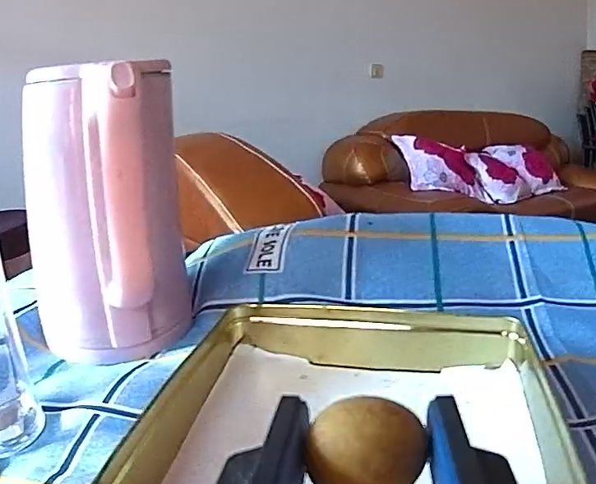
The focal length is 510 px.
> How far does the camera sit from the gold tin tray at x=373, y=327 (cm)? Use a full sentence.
From where the picture was taken, the gold tin tray at x=373, y=327 is about 32.7 centimeters away.
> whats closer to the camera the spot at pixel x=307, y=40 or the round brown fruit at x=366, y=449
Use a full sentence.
Between the spot at pixel x=307, y=40 and the round brown fruit at x=366, y=449, the one more in the foreground is the round brown fruit at x=366, y=449.
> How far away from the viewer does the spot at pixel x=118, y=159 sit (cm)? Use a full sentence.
The camera depth at the spot at pixel x=118, y=159 is 28.8 centimeters.
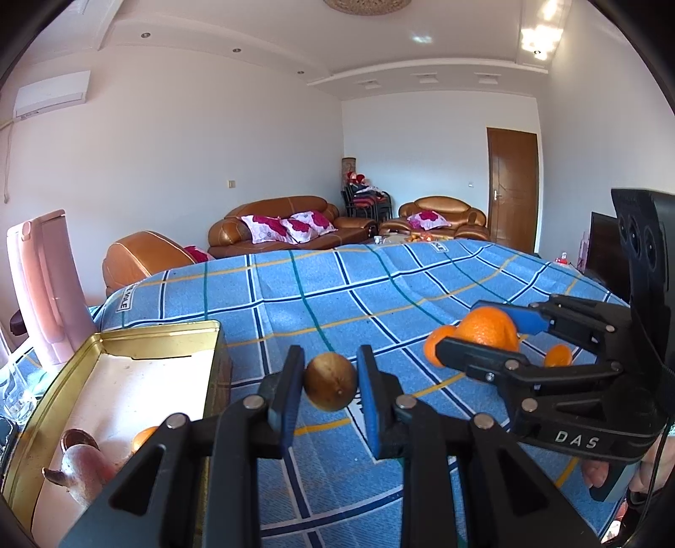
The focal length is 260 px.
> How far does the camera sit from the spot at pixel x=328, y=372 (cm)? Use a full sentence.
From where the picture was taken, the spot at pixel x=328, y=372 is about 10.6 centimeters away.
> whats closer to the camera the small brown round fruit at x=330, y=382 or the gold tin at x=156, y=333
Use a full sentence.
Between the small brown round fruit at x=330, y=382 and the gold tin at x=156, y=333, the one more in the foreground is the small brown round fruit.
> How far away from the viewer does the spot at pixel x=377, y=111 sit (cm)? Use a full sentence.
The camera depth at the spot at pixel x=377, y=111 is 375.9 centimeters.
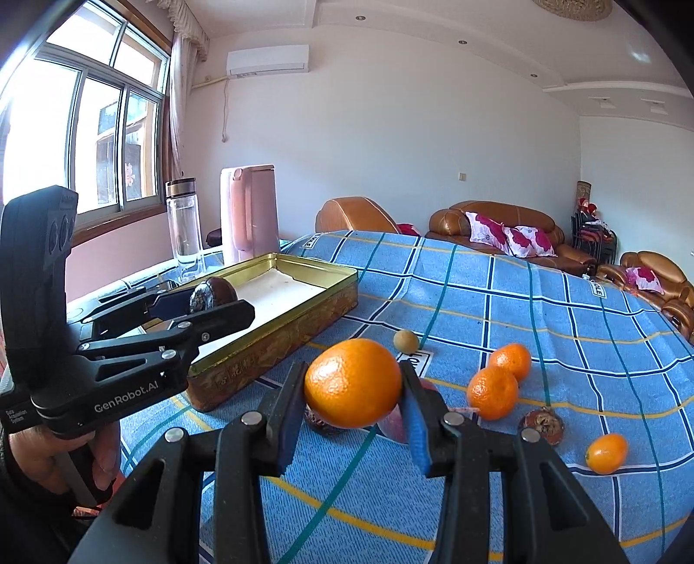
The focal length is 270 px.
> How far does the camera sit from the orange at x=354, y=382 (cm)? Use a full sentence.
From where the picture was taken, the orange at x=354, y=382 is about 9.1 centimeters away.
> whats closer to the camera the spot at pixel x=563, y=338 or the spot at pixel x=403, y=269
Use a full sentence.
Between the spot at pixel x=563, y=338 and the spot at pixel x=403, y=269, the one more in the foreground is the spot at pixel x=563, y=338.
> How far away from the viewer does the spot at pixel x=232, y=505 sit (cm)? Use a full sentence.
The camera depth at the spot at pixel x=232, y=505 is 4.0 centimeters.
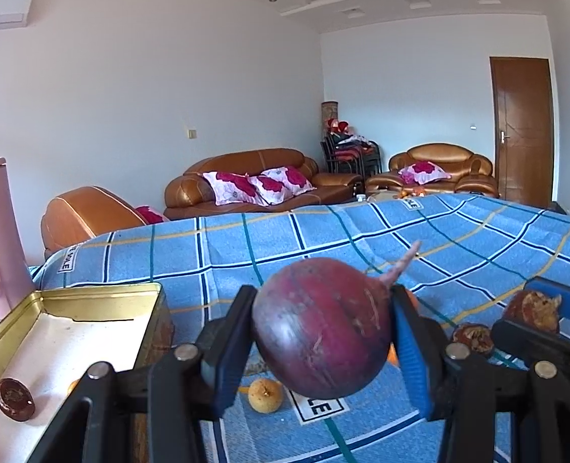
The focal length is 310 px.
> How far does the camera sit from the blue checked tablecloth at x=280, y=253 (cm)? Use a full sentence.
From where the picture was taken, the blue checked tablecloth at x=280, y=253 is about 46.4 centimeters away.
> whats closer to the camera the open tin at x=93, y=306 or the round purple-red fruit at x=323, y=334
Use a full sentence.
Between the open tin at x=93, y=306 and the round purple-red fruit at x=323, y=334, the one more in the foreground is the round purple-red fruit.
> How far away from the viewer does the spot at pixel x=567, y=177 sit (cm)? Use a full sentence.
The camera depth at the spot at pixel x=567, y=177 is 259.8 centimeters.
